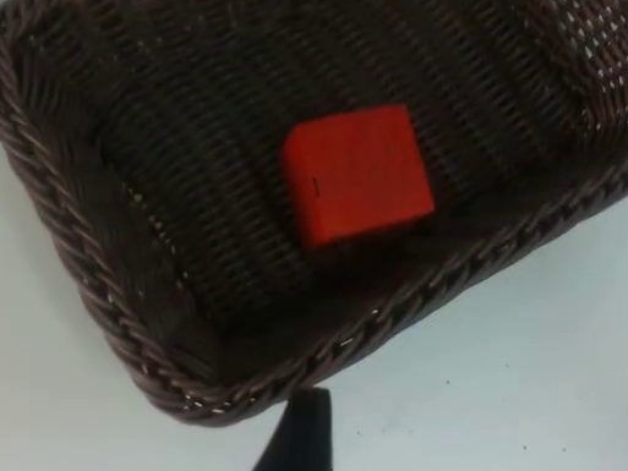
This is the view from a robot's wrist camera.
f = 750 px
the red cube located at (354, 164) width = 6 cm
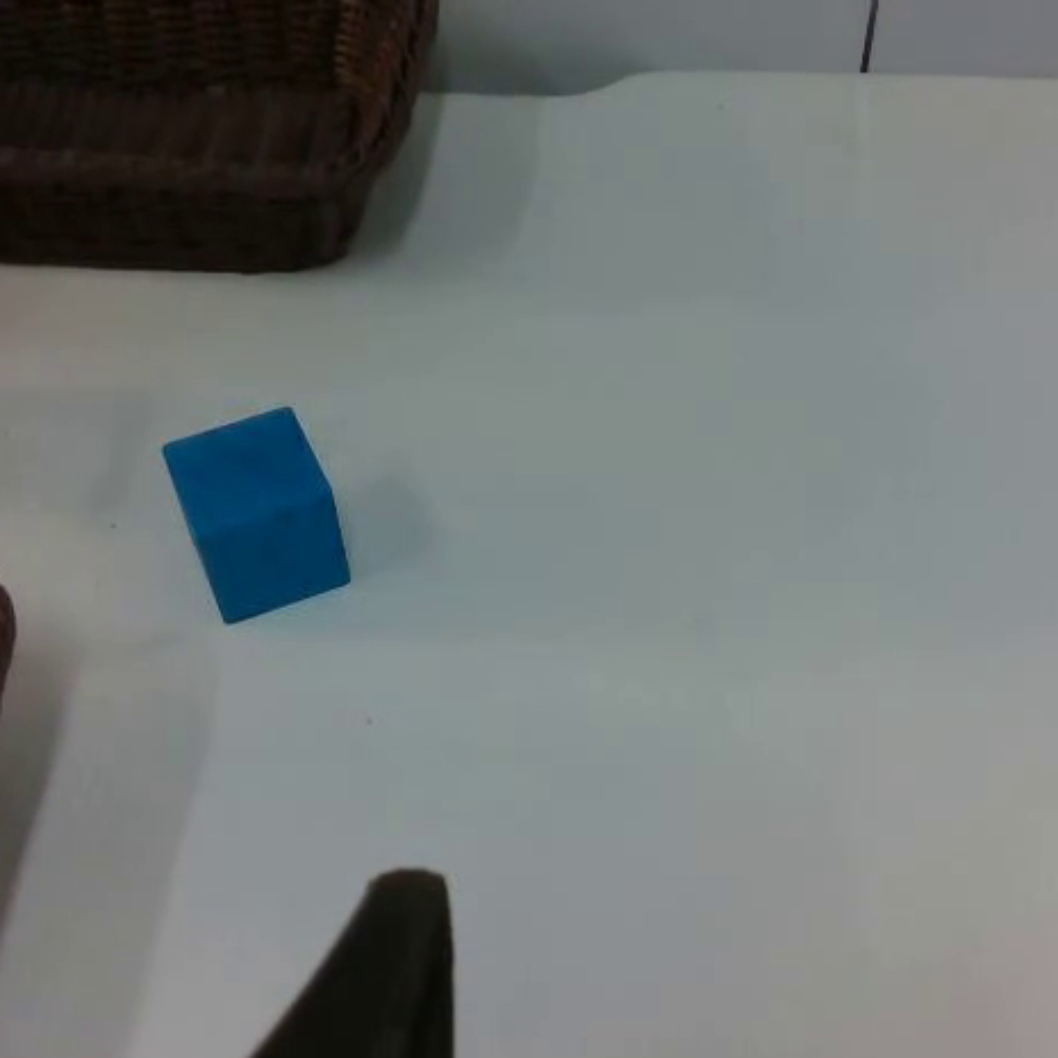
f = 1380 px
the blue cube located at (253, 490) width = 5 cm
